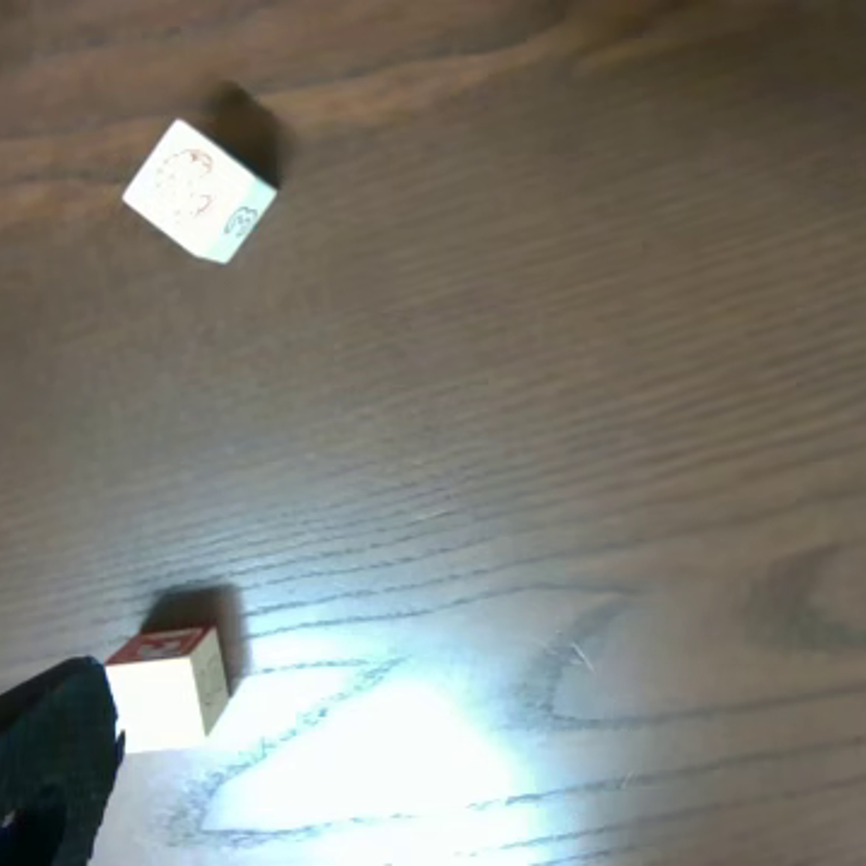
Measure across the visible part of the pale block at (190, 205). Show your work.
Real size ≈ 3.0 cm
Edge pixels: (169, 234), (228, 155)
Size in the image = √((228 - 169)² + (234 - 155)²) = 99 px
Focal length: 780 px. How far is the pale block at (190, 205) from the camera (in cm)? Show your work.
Distance = focal length × real size / size in the image = 780 × 3.0 / 99 = 23.6 cm
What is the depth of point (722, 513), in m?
0.277
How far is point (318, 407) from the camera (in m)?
0.273
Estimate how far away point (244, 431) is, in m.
0.274
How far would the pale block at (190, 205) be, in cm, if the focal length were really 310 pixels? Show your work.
Distance = focal length × real size / size in the image = 310 × 3.0 / 99 = 9.4 cm
